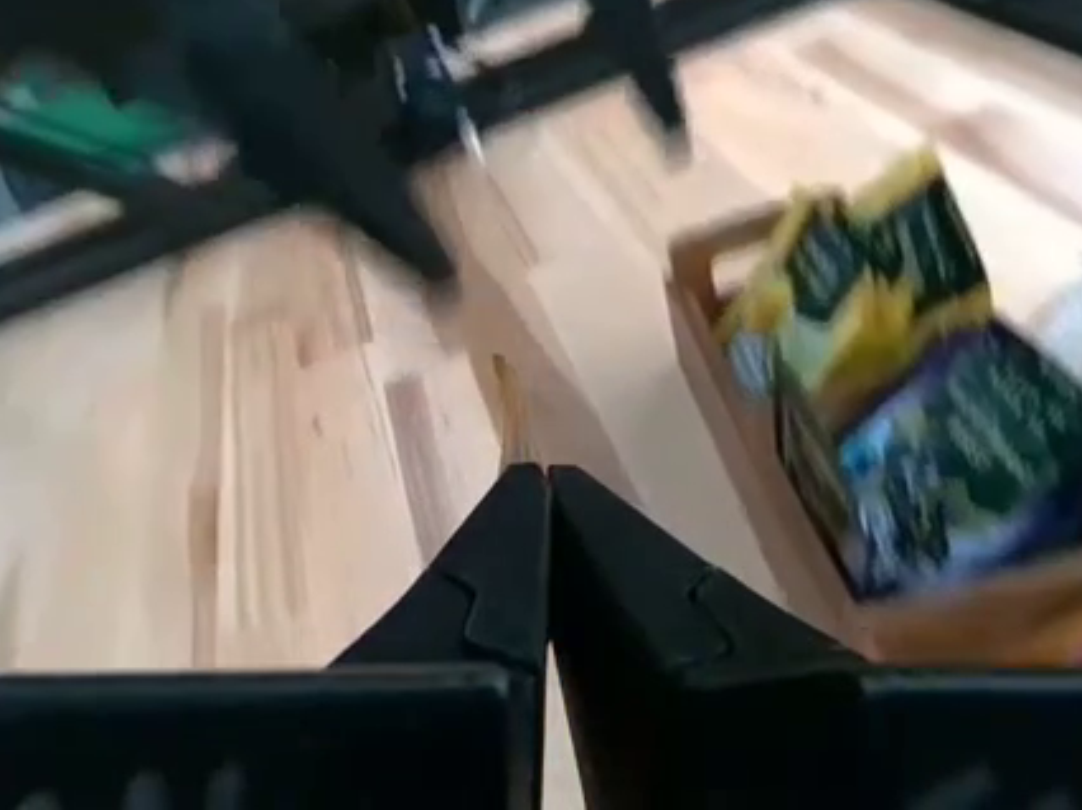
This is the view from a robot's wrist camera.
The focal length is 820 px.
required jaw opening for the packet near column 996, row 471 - 8 cm
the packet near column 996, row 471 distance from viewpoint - 21 cm
